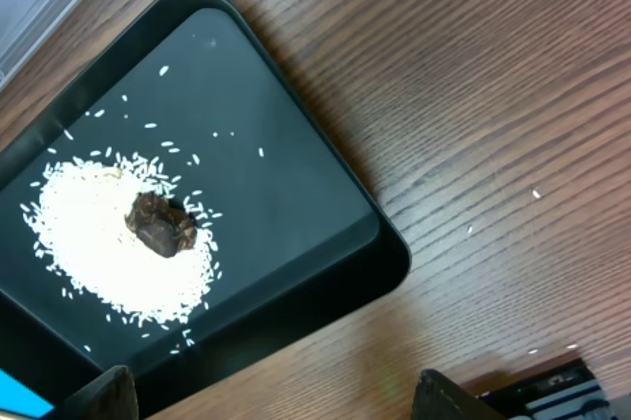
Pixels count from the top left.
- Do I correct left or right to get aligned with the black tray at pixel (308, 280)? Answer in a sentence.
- From the hand's current position, the black tray is to the right.
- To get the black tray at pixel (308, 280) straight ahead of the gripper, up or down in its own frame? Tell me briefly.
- Go down.
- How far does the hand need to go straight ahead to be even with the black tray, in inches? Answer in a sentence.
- Only counting the approach direction, the black tray is forward of the fingertip plane by 7.2 inches.
